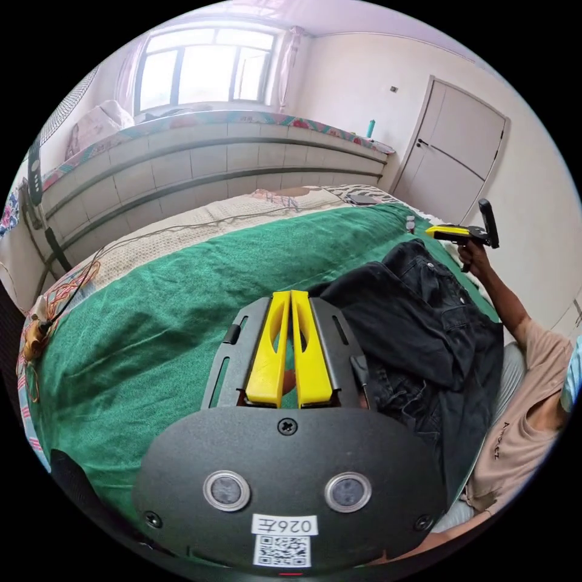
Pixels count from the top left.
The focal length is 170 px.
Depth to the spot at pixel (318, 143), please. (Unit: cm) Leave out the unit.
105.8
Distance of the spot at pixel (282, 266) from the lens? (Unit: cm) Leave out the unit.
31.2
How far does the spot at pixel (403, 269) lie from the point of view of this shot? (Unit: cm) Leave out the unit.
36.6
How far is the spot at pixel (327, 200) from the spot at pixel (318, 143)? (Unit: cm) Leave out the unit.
102.0
